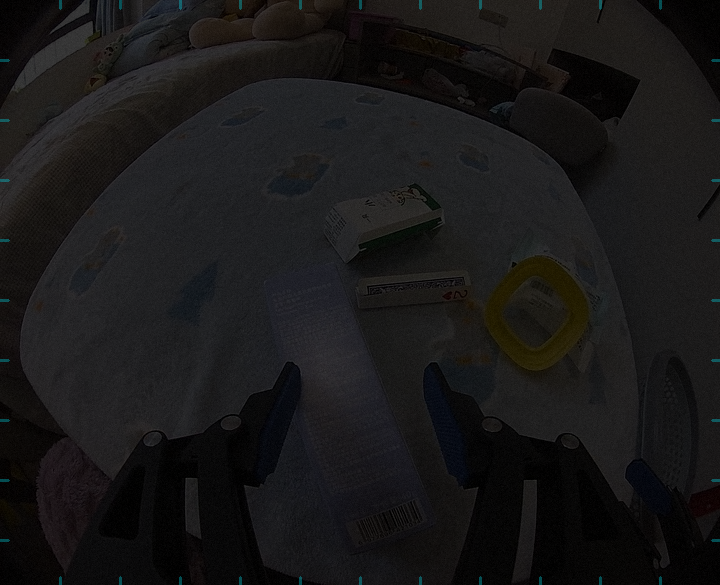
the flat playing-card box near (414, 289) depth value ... 18.1 centimeters
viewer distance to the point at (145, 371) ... 13.7 centimeters
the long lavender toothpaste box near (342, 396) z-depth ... 12.1 centimeters
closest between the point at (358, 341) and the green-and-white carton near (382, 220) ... the point at (358, 341)
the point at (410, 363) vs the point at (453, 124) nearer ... the point at (410, 363)
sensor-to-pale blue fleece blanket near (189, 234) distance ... 19.6 centimeters
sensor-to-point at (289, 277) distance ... 15.1 centimeters
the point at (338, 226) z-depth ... 19.2 centimeters
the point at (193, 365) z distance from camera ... 14.7 centimeters
